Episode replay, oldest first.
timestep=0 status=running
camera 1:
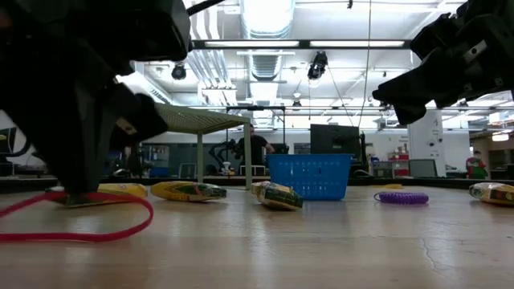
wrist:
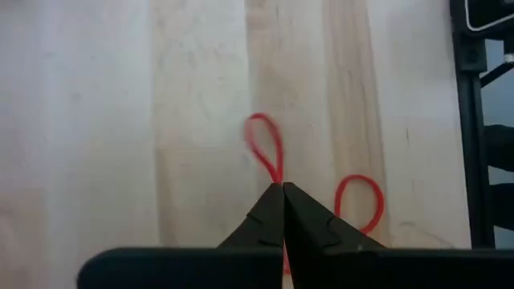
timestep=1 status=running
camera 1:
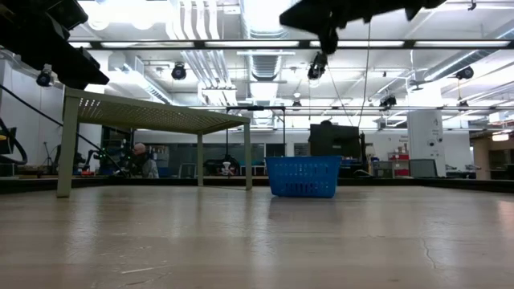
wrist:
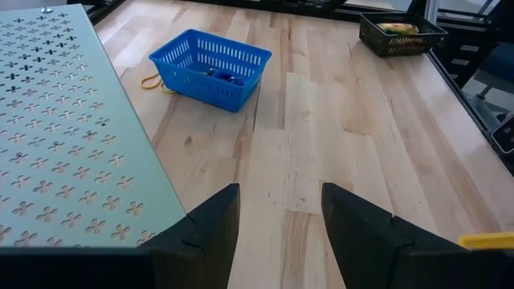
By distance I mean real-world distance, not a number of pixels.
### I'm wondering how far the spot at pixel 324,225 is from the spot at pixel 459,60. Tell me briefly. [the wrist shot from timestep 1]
Looks like 27.5 in.

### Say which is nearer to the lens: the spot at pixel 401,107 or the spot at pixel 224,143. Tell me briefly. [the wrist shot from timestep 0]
Pretty sure it's the spot at pixel 224,143.

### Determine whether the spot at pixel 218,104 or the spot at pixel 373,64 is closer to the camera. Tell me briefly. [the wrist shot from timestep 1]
The spot at pixel 218,104, I think.

